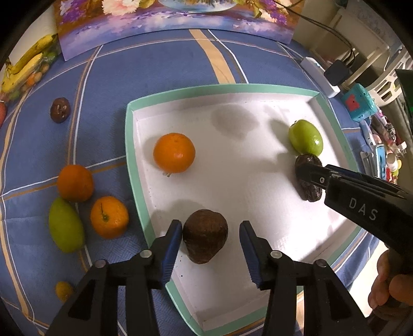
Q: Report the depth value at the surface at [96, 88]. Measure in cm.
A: I'd say 14.6 centimetres.
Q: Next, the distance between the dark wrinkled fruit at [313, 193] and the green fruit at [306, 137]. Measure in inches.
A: Roughly 2.4 inches.
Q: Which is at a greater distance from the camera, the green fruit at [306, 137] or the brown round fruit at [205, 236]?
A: The farther one is the green fruit.
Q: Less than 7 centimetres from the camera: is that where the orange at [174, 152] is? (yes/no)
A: no
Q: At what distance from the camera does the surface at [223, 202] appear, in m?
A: Close to 0.143 metres.
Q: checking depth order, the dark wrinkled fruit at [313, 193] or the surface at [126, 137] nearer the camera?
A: The surface at [126, 137], it seems.
